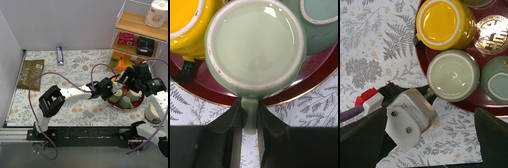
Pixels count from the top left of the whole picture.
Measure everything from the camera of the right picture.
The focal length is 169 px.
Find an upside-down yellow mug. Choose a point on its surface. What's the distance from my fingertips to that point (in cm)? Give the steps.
Where the fingertips would meet: at (430, 111), depth ≈ 14.9 cm
Upside-down yellow mug: at (442, 21), depth ≈ 25.4 cm
Ahead = object depth - fingertip depth = 25.4 - 14.9 = 10.5 cm
Right of the fingertips ≈ 1.8 cm
Down from the fingertips ≈ -12.2 cm
Straight-line distance = √(ahead² + right² + down²) = √(10.5² + 1.8² + (-12.2)²) = 16.2 cm
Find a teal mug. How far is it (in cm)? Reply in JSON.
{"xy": [506, 85], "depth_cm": 26.2}
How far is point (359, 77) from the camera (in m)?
0.467
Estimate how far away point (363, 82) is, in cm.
46.6
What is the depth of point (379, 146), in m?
0.130
